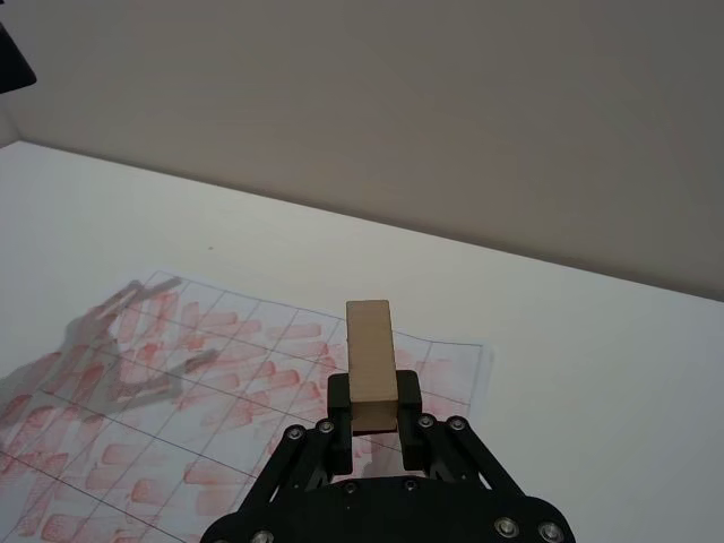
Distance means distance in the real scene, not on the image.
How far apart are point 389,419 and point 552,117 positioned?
21.5cm

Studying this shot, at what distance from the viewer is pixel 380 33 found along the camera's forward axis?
0.964 feet

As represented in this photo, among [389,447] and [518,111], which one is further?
[518,111]

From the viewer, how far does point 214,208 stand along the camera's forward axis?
0.408 meters

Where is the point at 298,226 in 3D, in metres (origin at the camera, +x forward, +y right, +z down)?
(0.386, -0.054, -0.039)

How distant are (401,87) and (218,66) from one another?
155 millimetres

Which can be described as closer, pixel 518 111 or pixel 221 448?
pixel 221 448

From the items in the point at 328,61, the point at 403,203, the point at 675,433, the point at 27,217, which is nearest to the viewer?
the point at 675,433

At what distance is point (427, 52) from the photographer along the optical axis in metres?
0.288

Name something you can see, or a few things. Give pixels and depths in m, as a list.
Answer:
- stamp (370, 360): 0.175 m
- paper (171, 386): 0.281 m

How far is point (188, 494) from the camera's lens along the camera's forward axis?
0.233 meters

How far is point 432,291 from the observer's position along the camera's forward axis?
32.2cm

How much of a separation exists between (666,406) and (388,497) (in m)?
0.212

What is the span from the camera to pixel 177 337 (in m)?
0.308

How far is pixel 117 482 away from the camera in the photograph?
0.239m

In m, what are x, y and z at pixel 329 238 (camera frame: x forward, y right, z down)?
(0.373, -0.026, -0.028)

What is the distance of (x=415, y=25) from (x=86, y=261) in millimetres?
315

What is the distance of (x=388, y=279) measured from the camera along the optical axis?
334 millimetres
